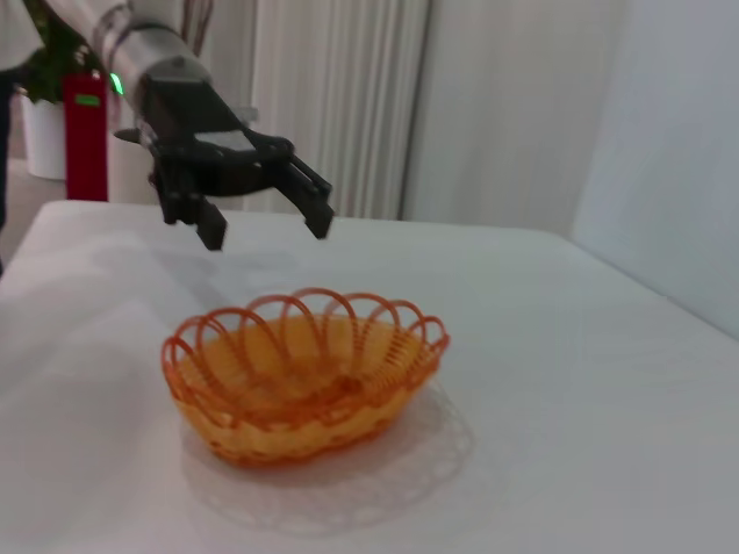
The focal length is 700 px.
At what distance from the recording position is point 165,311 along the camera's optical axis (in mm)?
501

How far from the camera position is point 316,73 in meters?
1.447

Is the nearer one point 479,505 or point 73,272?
point 479,505

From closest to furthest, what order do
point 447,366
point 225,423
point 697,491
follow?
point 225,423 < point 697,491 < point 447,366

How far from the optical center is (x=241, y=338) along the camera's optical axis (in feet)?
1.346

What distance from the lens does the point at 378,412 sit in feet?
1.177

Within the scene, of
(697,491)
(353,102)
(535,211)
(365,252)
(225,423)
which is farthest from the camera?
(353,102)

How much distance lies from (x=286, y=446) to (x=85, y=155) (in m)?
2.457

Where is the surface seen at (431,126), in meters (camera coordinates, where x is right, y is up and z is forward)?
(0.123, 0.300, 1.397)

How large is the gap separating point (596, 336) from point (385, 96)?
1006mm

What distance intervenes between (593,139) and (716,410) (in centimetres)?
45.1

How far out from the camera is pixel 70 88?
8.012 ft

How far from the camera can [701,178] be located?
66.3 centimetres

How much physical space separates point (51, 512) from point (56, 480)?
0.022 metres

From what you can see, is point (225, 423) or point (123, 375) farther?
point (123, 375)

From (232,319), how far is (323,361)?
0.106 metres

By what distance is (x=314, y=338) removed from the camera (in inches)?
16.97

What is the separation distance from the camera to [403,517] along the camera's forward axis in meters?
0.321

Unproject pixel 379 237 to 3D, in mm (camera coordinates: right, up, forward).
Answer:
(11, 43, 759)

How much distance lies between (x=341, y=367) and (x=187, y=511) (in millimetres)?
137

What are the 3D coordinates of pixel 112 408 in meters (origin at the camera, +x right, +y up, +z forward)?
(-0.136, -0.070, 0.376)

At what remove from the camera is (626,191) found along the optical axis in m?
0.771
